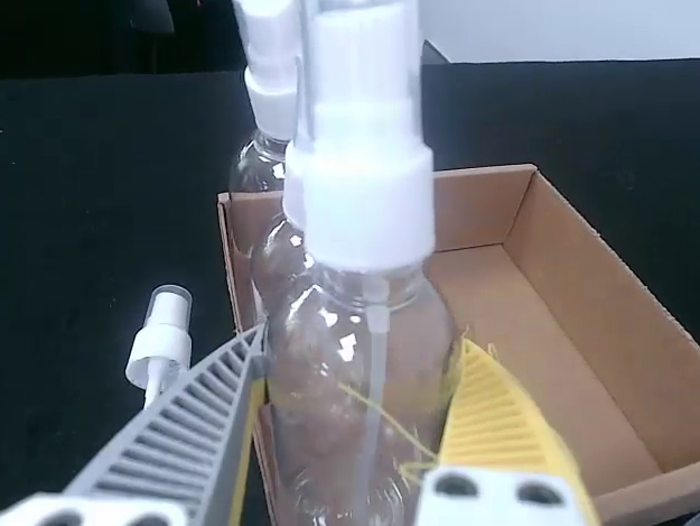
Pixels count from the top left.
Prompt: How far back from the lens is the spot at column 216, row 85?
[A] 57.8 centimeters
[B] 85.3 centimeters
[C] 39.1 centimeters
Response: C

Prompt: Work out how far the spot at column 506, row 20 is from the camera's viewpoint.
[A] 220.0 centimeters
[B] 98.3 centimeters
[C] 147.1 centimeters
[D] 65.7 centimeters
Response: B

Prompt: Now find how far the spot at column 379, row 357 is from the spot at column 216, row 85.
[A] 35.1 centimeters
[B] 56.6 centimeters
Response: A

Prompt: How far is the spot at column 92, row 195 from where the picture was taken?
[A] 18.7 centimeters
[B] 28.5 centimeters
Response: B

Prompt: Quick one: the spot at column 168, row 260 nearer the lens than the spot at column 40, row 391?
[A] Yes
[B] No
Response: B

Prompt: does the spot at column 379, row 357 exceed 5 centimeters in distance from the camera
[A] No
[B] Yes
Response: B

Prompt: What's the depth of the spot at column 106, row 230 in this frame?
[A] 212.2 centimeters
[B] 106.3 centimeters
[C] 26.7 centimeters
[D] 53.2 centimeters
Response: C

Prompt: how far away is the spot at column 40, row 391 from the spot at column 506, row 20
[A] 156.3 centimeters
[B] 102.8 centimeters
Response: B

